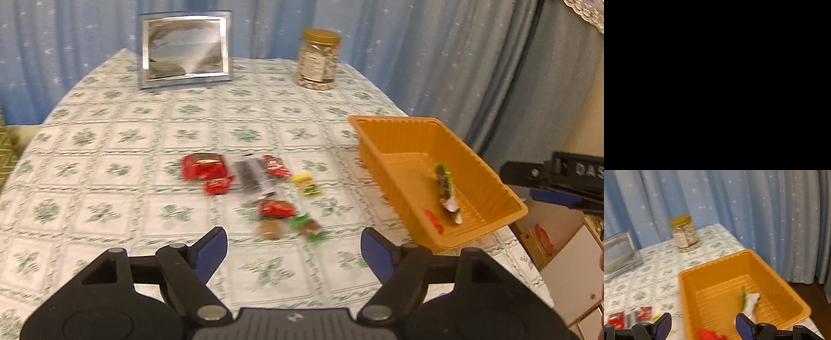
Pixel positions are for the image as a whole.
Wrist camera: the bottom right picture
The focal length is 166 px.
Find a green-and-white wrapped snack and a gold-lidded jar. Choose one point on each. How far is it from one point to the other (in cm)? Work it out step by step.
Green-and-white wrapped snack: at (749, 300), depth ≈ 34.7 cm
Gold-lidded jar: at (684, 233), depth ≈ 64.4 cm
Gap in the image plane ≈ 28.5 cm
Depth gap = 64.4 - 34.7 = 29.7 cm
Straight-line distance = √(gap in the image plane² + depth gap²) = √(28.5² + 29.7²) = 41.2 cm
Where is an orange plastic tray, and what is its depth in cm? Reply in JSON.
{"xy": [780, 280], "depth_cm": 31.4}
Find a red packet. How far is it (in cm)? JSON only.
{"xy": [711, 339], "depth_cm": 28.0}
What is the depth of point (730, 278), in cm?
46.3
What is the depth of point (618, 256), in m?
0.661
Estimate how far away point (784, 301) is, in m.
0.300
